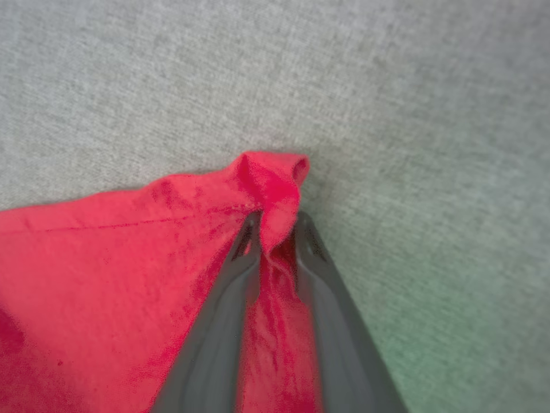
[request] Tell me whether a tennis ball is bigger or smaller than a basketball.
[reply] A tennis ball is smaller than a basketball.
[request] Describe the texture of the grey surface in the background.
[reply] It has a fine, woven-looking texture with a speckled grey look.
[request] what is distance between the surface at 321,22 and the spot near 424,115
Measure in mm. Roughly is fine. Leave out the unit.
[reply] 32
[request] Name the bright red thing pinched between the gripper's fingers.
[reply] a piece of red cloth
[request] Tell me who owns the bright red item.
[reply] I can't tell who owns it from the photo.
